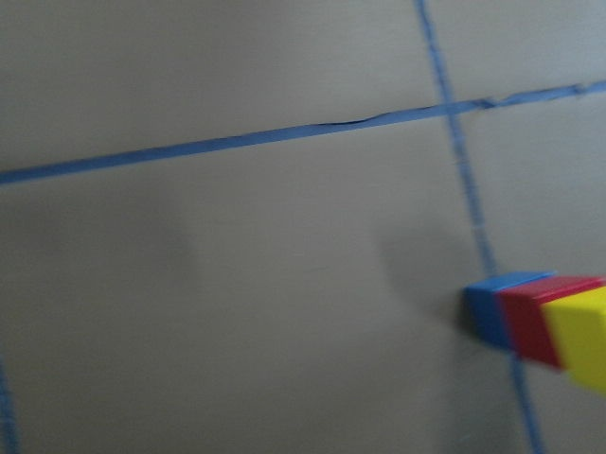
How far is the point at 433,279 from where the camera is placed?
0.366 metres

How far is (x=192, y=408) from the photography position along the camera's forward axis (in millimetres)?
341

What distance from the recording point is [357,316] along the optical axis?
0.358 m

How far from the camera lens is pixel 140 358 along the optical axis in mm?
340

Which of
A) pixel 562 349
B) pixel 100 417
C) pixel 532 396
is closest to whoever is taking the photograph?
pixel 562 349

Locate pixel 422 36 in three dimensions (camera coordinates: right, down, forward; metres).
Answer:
(0.104, -0.168, 0.383)

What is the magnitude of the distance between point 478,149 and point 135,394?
1.127ft

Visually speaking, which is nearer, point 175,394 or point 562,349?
point 562,349

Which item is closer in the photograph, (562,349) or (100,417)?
(562,349)

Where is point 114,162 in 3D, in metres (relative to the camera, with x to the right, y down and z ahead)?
(-0.151, -0.054, 0.351)

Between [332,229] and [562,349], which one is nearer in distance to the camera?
[562,349]

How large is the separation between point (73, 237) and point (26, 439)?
0.155 m

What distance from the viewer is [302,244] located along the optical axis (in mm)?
359

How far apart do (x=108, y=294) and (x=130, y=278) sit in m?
0.020

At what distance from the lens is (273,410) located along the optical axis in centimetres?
34.6

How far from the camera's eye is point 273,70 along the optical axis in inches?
14.53

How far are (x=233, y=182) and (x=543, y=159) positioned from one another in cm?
26.8

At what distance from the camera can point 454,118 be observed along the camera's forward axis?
379 mm

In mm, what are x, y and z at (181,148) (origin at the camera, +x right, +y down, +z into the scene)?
(-99, -65, 356)

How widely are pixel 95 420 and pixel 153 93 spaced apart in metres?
0.260

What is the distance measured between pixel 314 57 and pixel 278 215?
0.138 metres

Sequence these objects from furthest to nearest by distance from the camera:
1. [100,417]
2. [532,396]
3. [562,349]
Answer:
[532,396] → [100,417] → [562,349]

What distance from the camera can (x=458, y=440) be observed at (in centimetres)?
35.6
